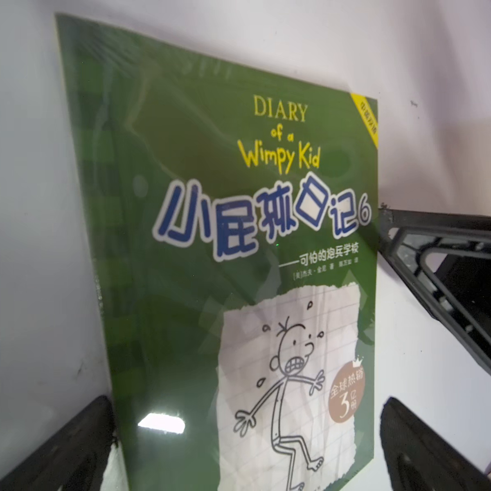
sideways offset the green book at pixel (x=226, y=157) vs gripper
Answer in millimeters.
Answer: left 7 mm
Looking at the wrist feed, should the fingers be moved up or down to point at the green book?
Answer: up
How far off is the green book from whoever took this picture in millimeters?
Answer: ~100 mm
